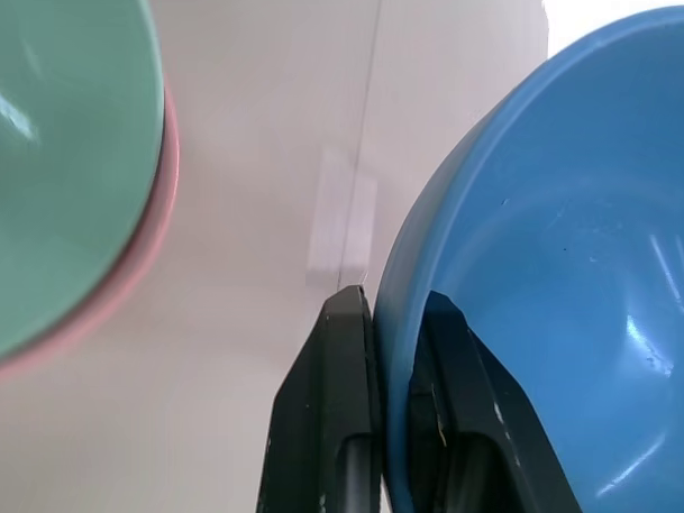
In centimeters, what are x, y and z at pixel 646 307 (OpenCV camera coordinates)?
(9.7, 1.6, 14.2)

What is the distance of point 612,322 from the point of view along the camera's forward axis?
139 mm

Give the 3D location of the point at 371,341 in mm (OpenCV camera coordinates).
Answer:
(5, 14, 71)

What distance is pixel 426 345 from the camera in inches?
2.78

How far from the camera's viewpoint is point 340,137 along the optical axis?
310mm

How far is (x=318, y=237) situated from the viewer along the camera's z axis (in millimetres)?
289

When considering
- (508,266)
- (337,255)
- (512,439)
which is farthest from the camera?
(337,255)

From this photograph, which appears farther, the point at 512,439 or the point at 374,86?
the point at 374,86

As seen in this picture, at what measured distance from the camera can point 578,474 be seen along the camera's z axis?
0.14 meters

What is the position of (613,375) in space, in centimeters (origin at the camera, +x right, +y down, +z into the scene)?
(8.6, 3.8, 14.1)

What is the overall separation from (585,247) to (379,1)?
307mm

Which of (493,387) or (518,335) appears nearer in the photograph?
(493,387)

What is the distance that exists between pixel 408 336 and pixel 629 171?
10.1 centimetres

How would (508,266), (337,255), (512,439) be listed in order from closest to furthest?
(512,439) → (508,266) → (337,255)

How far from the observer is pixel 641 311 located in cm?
14.2

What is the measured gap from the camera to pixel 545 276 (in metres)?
0.13

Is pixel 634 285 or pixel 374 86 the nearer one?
pixel 634 285

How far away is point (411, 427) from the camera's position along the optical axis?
0.207ft

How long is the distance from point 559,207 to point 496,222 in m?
0.02

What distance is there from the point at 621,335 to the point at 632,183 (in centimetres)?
4.8

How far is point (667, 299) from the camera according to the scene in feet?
0.47

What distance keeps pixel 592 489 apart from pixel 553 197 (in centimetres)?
9.2
